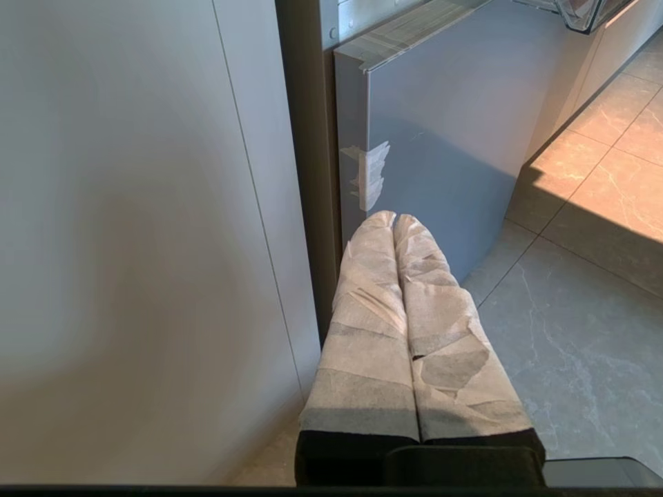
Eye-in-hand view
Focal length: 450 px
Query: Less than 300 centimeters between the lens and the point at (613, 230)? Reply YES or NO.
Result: YES.
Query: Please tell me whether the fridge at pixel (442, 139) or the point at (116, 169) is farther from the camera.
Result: The fridge at pixel (442, 139).
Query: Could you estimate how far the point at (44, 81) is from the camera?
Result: 31.2 centimeters.
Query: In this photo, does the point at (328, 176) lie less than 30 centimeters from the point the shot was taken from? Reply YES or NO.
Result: NO.
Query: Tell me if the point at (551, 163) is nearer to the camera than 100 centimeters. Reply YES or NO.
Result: NO.
